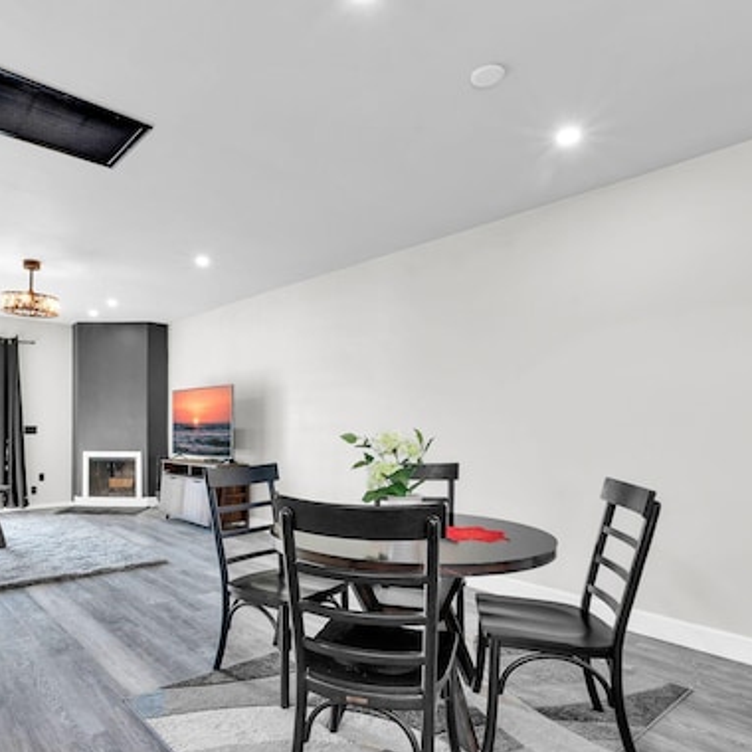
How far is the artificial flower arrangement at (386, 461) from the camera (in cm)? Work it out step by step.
Endpoints: (340, 439), (432, 439)
Actual size: about 36.4 cm
Size in the image = 432 - 340 = 92 px
Focal length: about 540 px
Distance from the camera = focal length * actual size / size in the image = 540 * 36.4 / 92 = 213.7 cm
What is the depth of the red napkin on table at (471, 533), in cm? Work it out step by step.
Endpoints: (445, 533), (505, 534)
Actual size: about 23.4 cm
Size in the image = sqrt((505 - 445)^2 + (534 - 533)^2) = 60 px
Distance from the camera = focal length * actual size / size in the image = 540 * 23.4 / 60 = 210.6 cm
